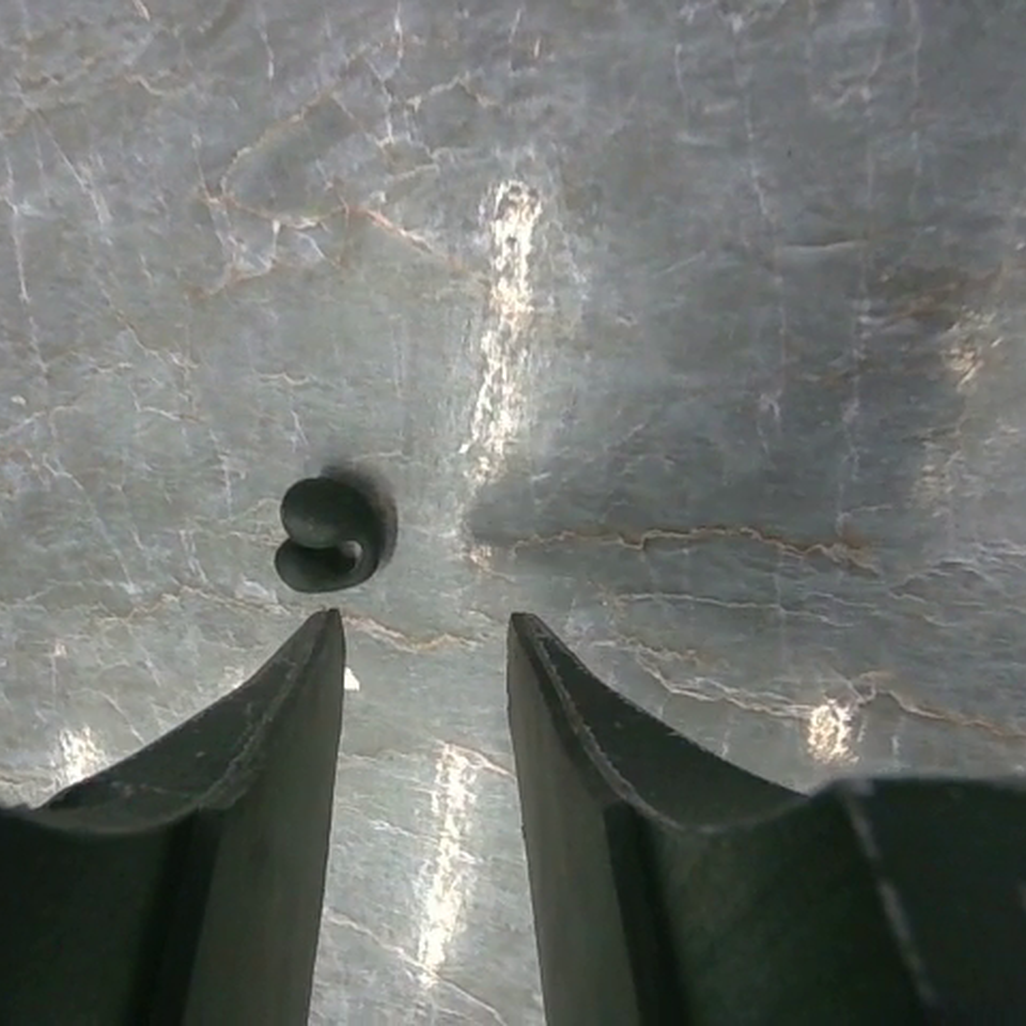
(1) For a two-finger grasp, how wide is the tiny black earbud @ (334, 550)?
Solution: About 2.1 cm.
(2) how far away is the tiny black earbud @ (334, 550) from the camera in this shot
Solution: About 17.8 cm.
